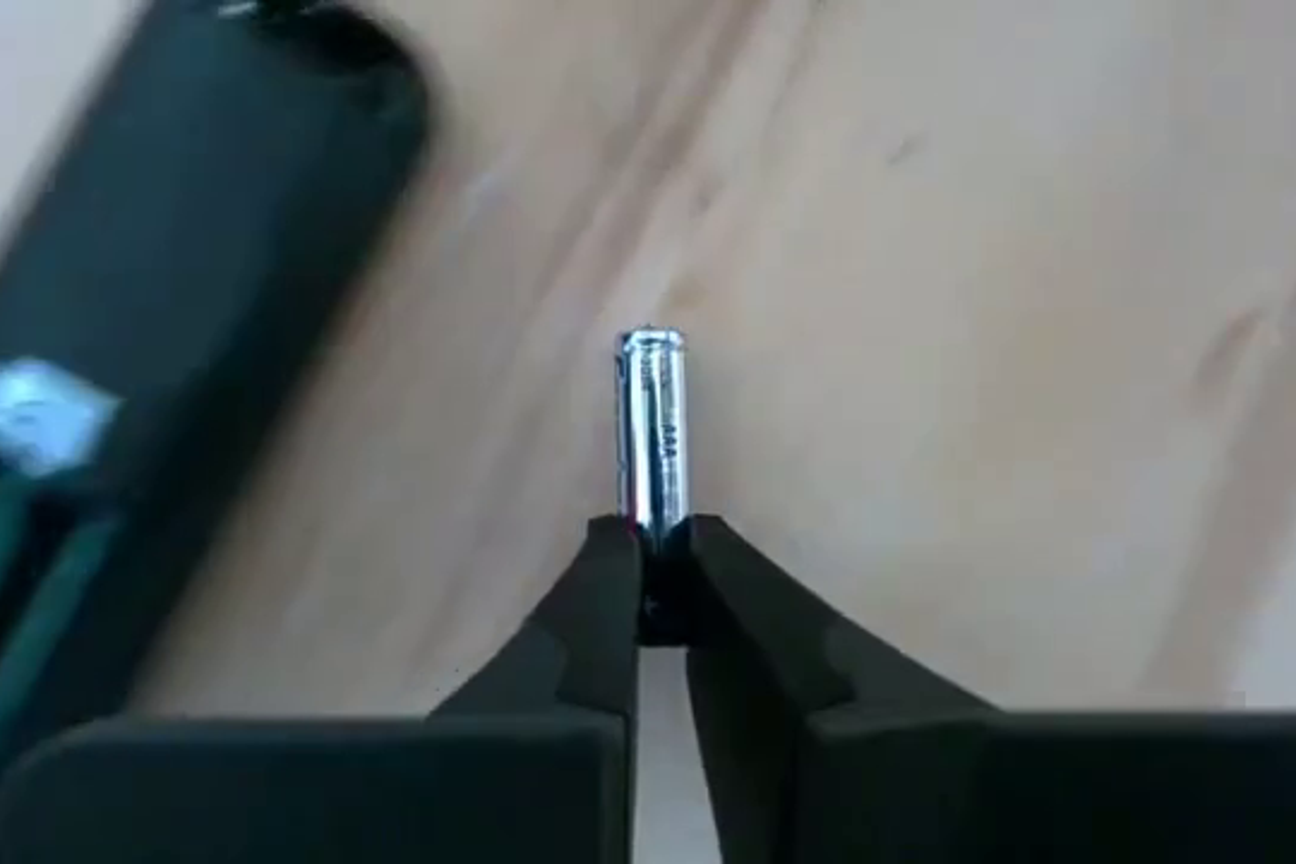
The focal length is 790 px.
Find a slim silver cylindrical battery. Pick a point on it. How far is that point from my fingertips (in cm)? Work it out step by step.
Where the fingertips would meet: at (666, 567), depth ≈ 10.9 cm
Slim silver cylindrical battery: at (654, 423), depth ≈ 10.2 cm
Forward = object depth − fingertip depth = 10.2 − 10.9 = -0.7 cm
Right of the fingertips ≈ -0.2 cm
Down from the fingertips ≈ -2.0 cm
Total distance = √(forward² + right² + down²) = √((-0.7)² + (-0.2)² + (-2.0)²) = 2.1 cm
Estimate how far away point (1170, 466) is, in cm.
10.7
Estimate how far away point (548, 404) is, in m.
0.10
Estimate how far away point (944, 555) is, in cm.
10.5
